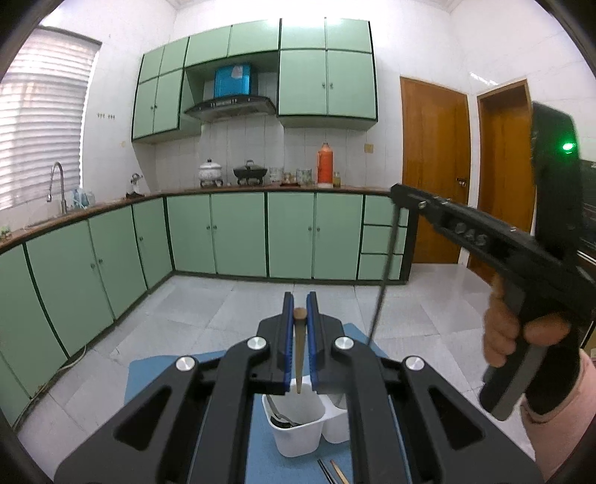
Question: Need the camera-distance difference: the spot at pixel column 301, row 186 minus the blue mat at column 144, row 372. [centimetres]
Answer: roughly 133 cm

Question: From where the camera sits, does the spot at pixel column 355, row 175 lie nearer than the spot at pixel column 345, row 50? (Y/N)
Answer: N

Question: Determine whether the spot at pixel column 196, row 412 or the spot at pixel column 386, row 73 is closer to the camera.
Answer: the spot at pixel column 196, row 412

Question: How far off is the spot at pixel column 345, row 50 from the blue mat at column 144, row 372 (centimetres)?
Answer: roughly 226 cm

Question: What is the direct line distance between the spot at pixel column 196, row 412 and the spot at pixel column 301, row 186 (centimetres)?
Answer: roughly 171 cm

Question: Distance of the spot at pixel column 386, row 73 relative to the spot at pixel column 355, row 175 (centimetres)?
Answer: roughly 122 cm

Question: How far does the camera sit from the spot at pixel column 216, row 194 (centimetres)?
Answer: roughly 172 cm

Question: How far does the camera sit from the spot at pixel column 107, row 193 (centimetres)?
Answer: roughly 151 cm

